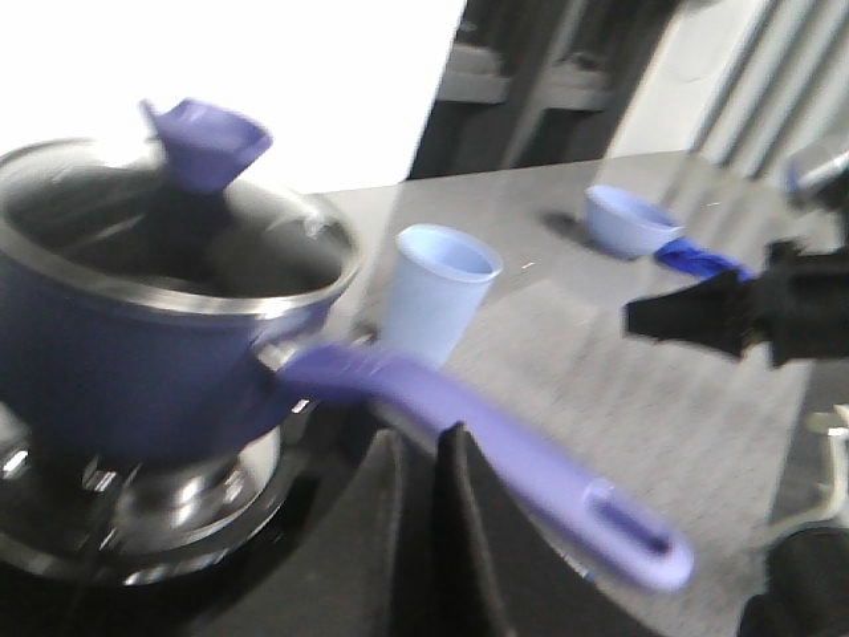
Prompt: To wedge a folded napkin into the gap between the lid and the cup, which side of the cup should it go against, from the camera's view: left or right?
A: left
B: right
Response: A

Prompt: Measuring the gap starting at the lid and ending at the gripper, which direction would the ruler point, from the camera's view, right or left?
A: right
B: left
Response: A

Prompt: If a robot cleared objects in order of distance from the camera, nearest first, would the cup be cleared before the lid?
A: yes
B: no
Response: B

